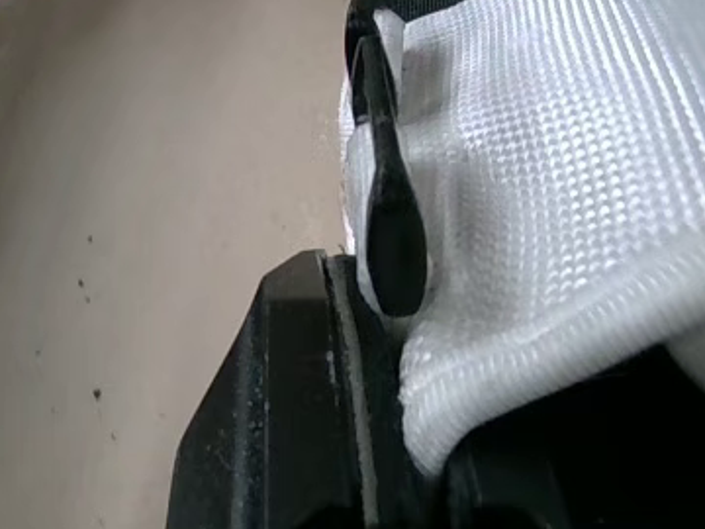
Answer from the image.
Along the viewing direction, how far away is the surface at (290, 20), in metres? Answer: 0.213 metres
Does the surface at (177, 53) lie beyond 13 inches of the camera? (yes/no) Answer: No
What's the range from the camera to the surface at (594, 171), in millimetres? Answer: 67 millimetres
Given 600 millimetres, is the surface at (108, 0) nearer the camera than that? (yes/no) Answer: Yes
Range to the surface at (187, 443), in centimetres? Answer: 6.5 centimetres
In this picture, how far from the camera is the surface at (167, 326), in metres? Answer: 0.158 metres
